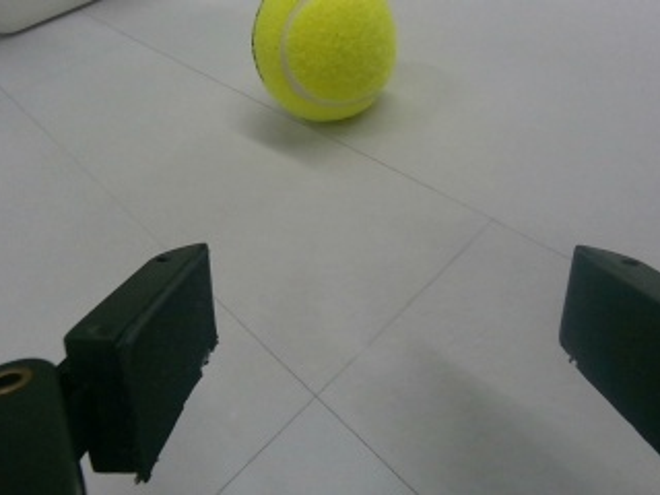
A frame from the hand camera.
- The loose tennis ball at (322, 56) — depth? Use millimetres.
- About 182mm
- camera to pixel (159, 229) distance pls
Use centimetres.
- About 19.3cm
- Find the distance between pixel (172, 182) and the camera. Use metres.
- About 0.214m
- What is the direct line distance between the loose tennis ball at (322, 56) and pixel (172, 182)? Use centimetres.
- About 9.1cm
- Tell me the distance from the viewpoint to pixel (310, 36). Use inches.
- About 7.1in
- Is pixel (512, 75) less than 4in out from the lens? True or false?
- False
